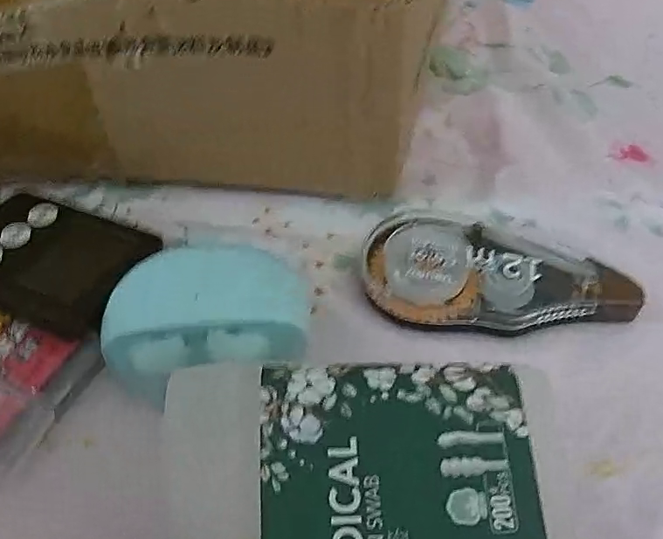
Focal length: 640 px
The surface at [328, 260] is how far from the surface at [553, 284], in cm? Reply in plain English.
=> The distance of the surface at [553, 284] from the surface at [328, 260] is about 6.9 cm.
More than 8 cm between the camera and the surface at [291, 459]? Yes or no?
=> Yes.
Work out which of the surface at [328, 260] and the surface at [177, 339] is closer to the camera. Reply in plain English.
=> In the depth comparison of the surface at [328, 260] and the surface at [177, 339], the closer one is the surface at [177, 339].
